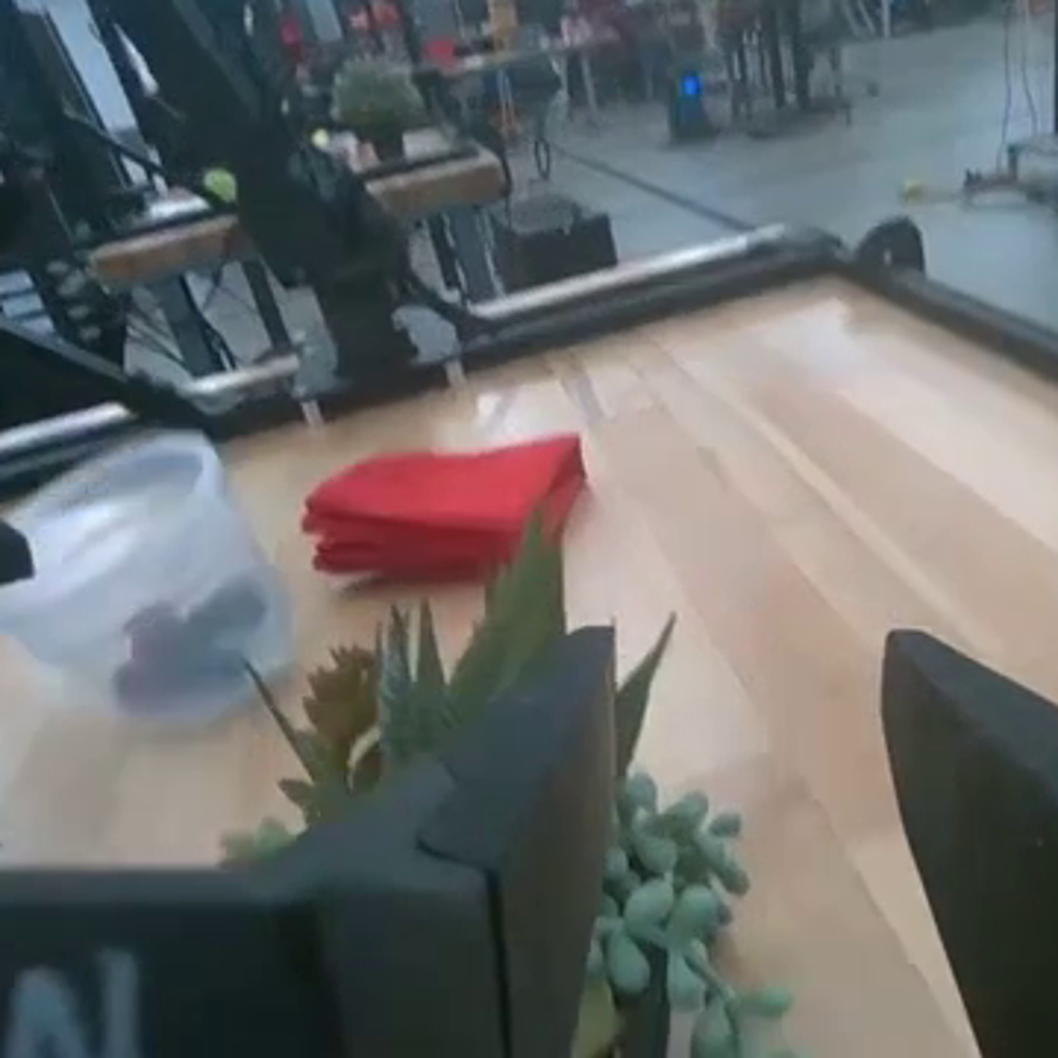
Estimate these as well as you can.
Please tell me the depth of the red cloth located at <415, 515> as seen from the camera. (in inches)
About 18.3 inches.
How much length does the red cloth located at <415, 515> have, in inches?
About 5.3 inches.
